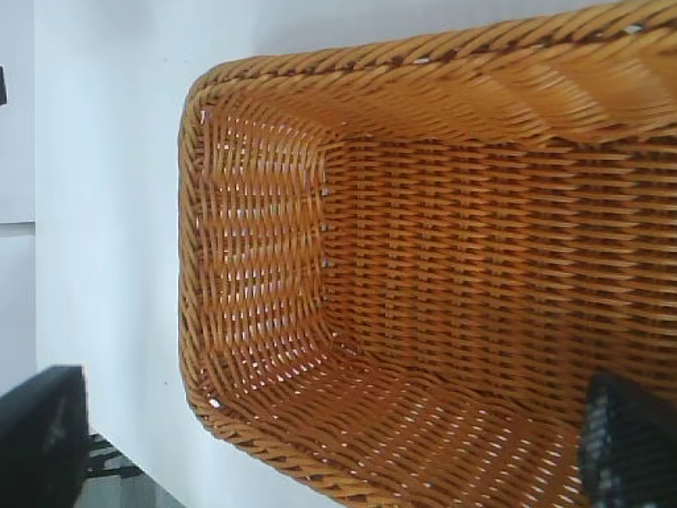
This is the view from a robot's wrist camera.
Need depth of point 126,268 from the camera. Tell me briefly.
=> About 0.59 m from the camera.
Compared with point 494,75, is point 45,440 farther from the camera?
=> no
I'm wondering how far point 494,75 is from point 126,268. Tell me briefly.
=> Around 0.44 m.
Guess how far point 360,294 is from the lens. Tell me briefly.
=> 0.38 m, roughly.
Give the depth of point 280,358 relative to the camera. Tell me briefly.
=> I'd say 0.39 m.
